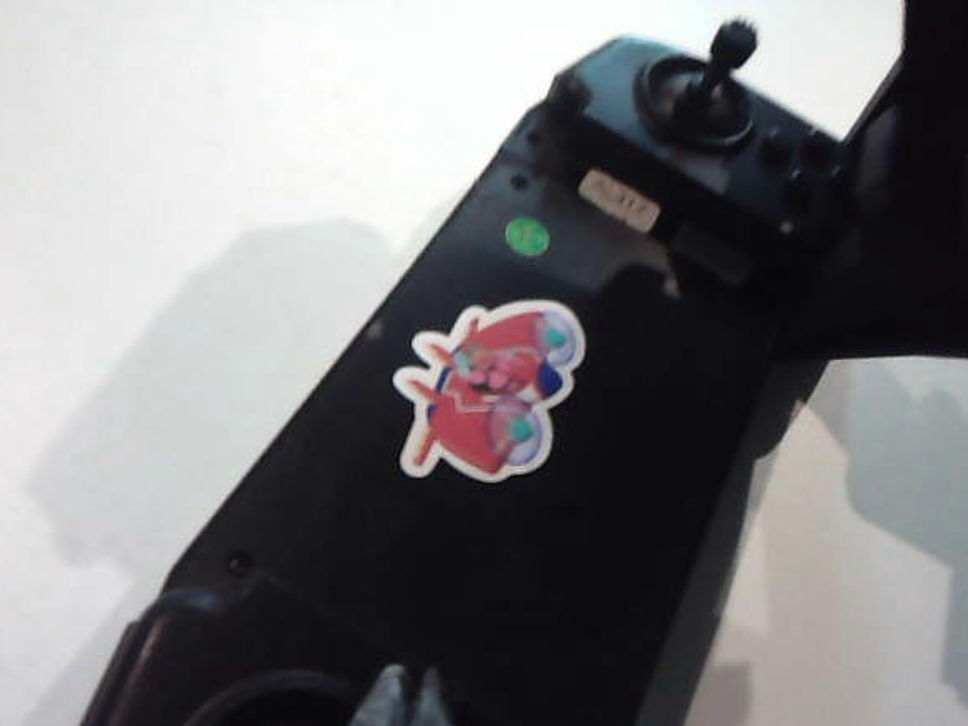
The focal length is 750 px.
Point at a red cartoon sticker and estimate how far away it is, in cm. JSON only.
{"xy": [488, 390], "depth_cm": 15.1}
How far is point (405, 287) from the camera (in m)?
0.159
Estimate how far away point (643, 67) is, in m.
0.186
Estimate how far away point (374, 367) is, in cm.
14.9
